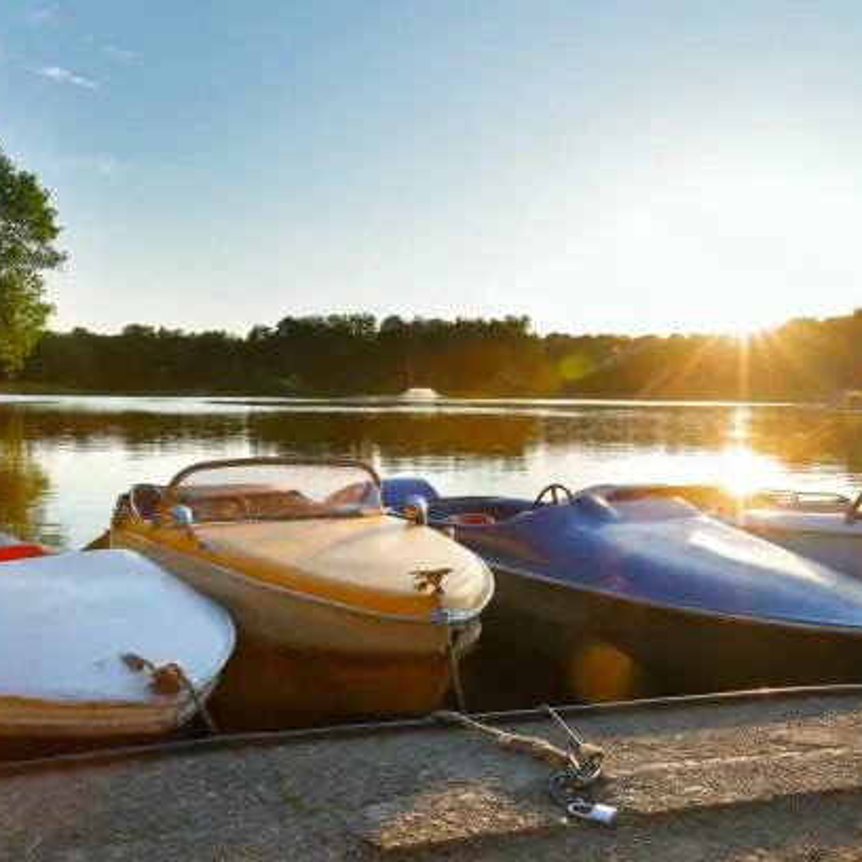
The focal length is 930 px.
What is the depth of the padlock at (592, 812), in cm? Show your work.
Opposite edges: (566, 806), (616, 816)
Physical span: about 20.9 cm
Span in pixels = sqrt((616 - 566)^2 + (816 - 806)^2) = 51 px
Distance from the camera = focal length * physical span / span in pixels = 930 * 20.9 / 51 = 381.1 cm
